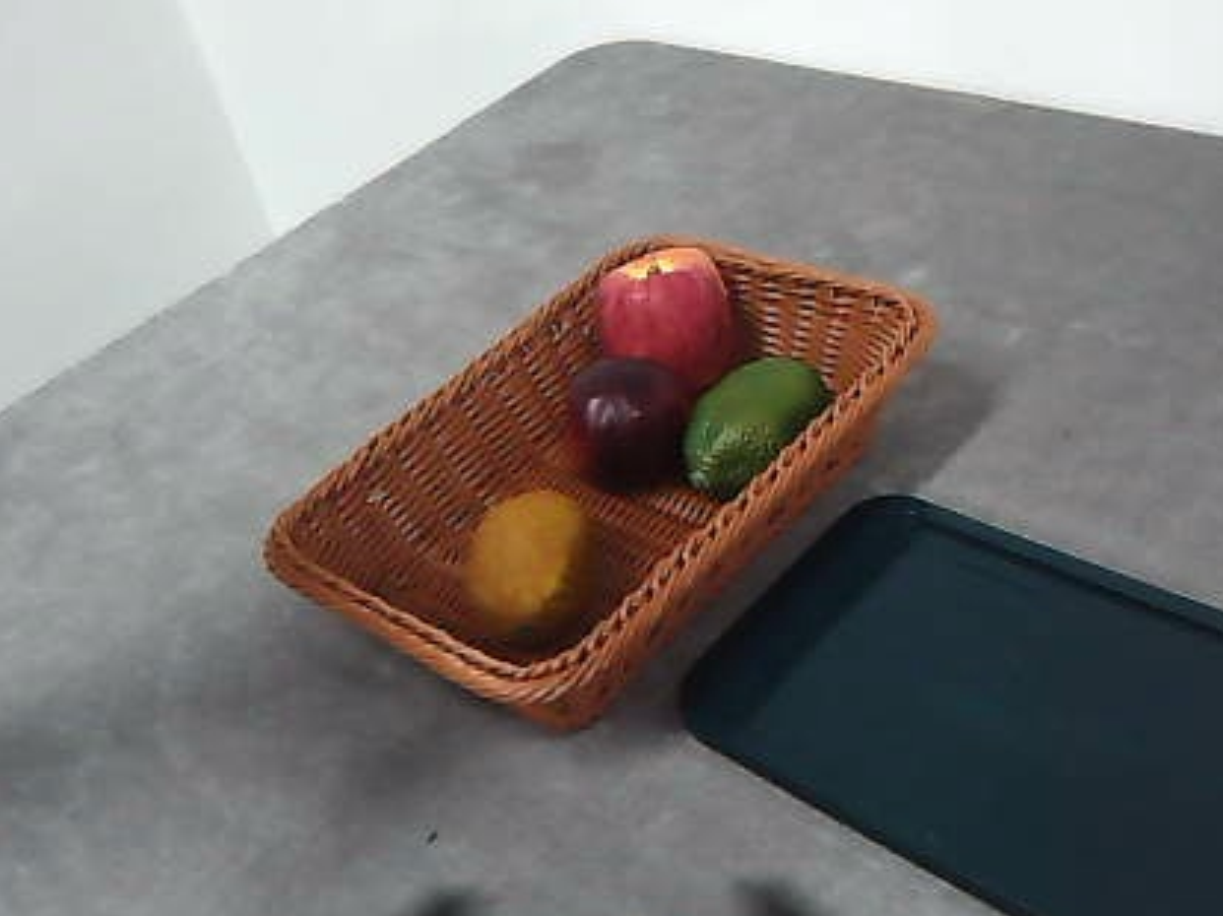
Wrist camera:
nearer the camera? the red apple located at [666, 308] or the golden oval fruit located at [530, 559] the golden oval fruit
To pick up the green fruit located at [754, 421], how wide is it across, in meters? 0.043 m
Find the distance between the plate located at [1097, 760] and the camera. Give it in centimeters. 49.7 cm
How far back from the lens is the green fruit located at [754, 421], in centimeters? 59.2 cm
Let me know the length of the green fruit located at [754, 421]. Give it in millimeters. 77 mm
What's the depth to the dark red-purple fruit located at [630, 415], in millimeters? 609 mm
